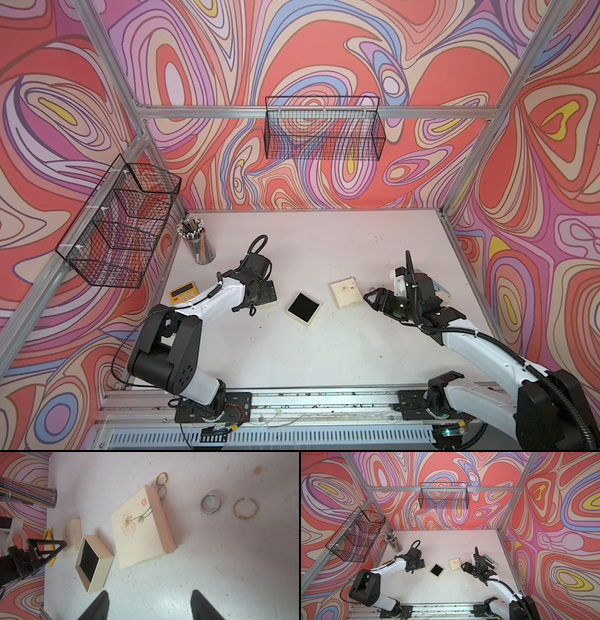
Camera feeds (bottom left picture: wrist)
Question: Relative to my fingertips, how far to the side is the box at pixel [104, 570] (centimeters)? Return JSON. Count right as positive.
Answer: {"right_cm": -10}

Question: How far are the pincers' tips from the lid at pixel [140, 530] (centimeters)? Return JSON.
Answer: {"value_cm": 9}

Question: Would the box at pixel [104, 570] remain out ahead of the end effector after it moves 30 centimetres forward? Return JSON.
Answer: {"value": false}

